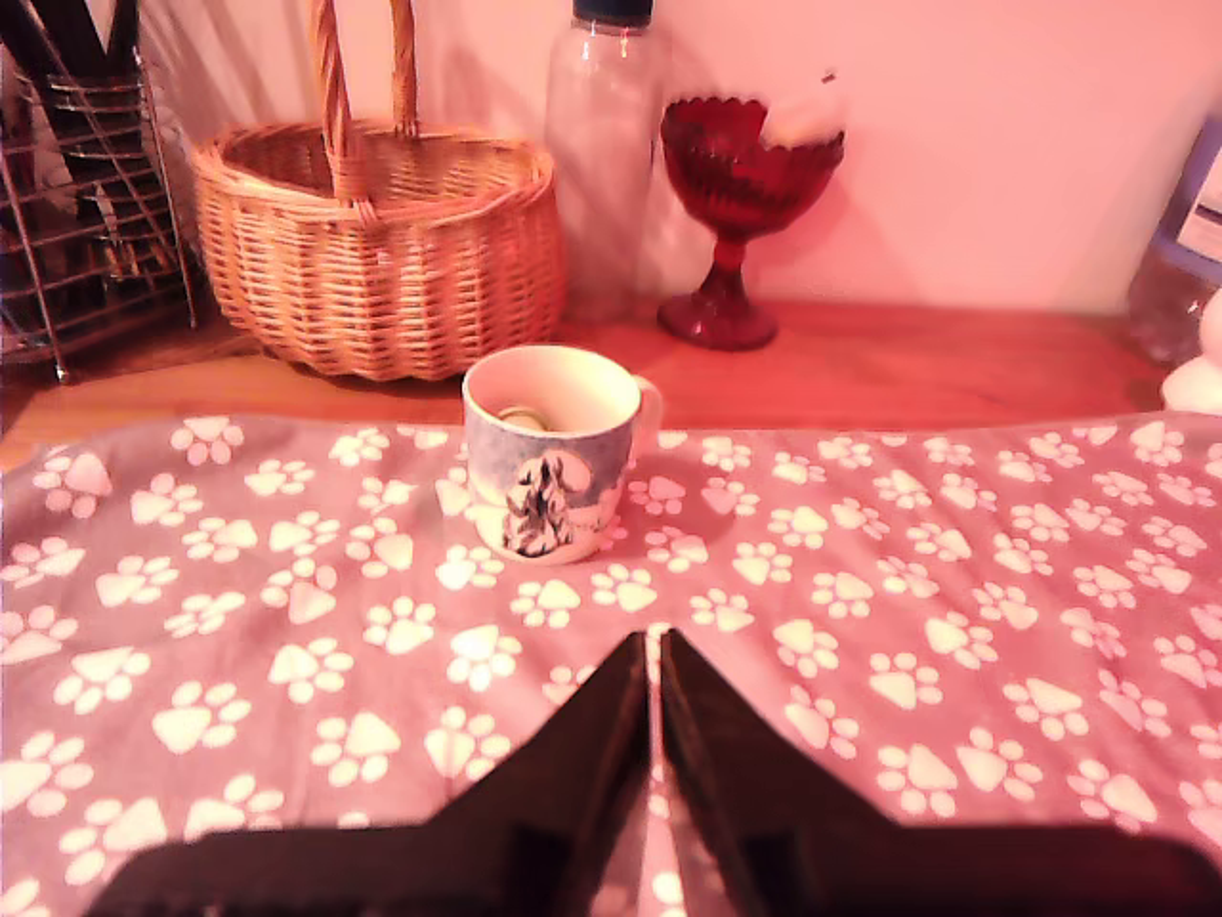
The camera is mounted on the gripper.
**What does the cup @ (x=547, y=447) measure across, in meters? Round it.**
0.08 m

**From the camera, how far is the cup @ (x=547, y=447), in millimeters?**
374 mm

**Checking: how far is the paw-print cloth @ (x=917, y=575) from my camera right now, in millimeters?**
439 mm

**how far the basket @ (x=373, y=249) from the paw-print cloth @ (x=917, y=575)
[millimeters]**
335 mm

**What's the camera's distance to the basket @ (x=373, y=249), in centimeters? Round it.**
47 cm

